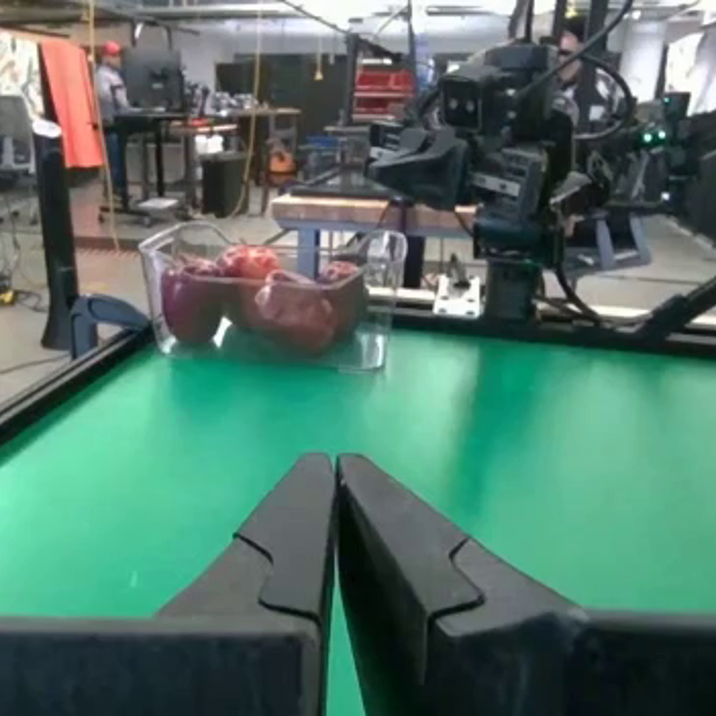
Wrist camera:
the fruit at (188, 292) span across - 0.06 m
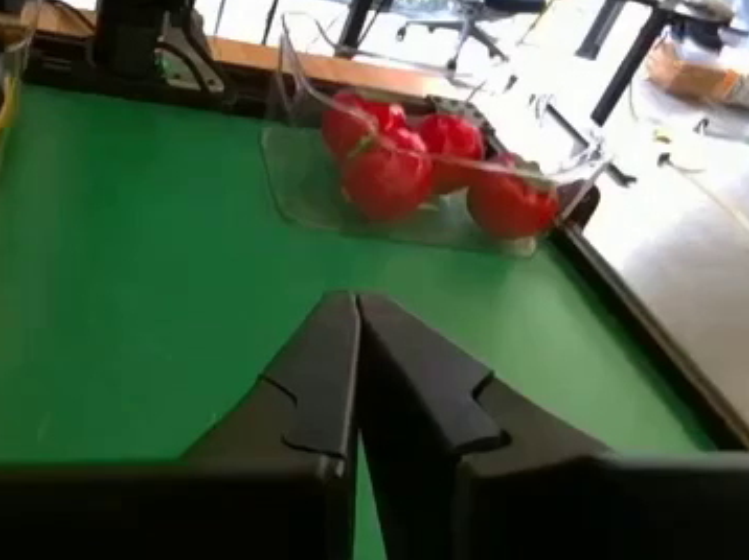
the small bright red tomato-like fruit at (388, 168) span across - 0.07 m
